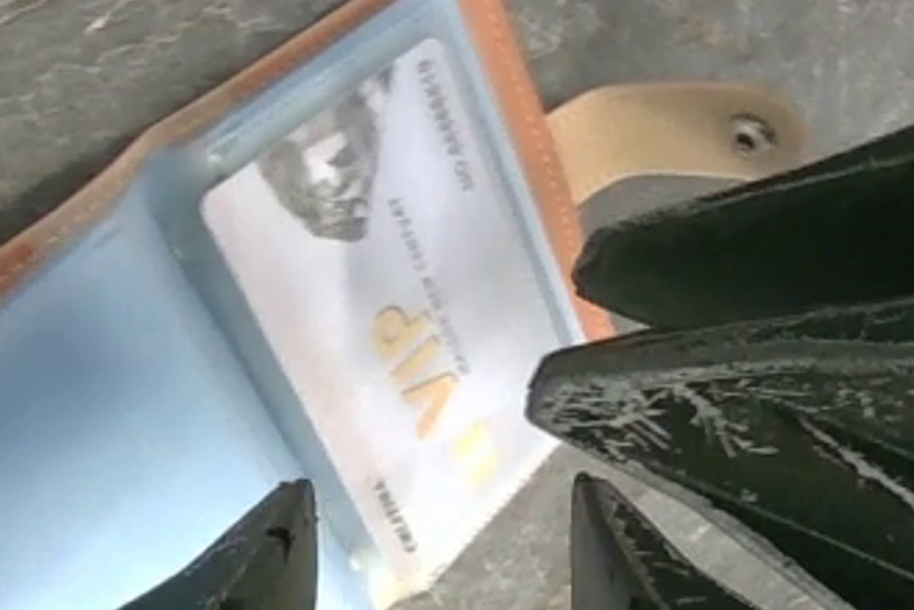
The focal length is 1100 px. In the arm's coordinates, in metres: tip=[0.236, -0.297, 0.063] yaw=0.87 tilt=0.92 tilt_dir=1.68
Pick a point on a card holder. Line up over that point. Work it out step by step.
Card holder: pixel (6, 463)
Where the gripper would land: (271, 446)
Gap right in the image: about -0.041 m
Gap up in the image: about 0.006 m
Image right, in the arm's axes = (cos(yaw), sin(yaw)) = (cos(0.87), sin(0.87)) = (0.645, 0.764)
Image up, in the arm's axes = (-sin(yaw), cos(yaw)) = (-0.764, 0.645)
Move = gap right * image right + gap up * image up = -0.041 * (0.645, 0.764) + 0.006 * (-0.764, 0.645) = (-0.031, -0.027) m
New position = tip + move = (0.236, -0.297) + (-0.031, -0.027) = (0.205, -0.324) m
Distance to move = sqrt((-0.031)^2 + (-0.027)^2) = 0.041 m
Lined up already (within 0.02 m)? 0.041 >= 0.02, so no
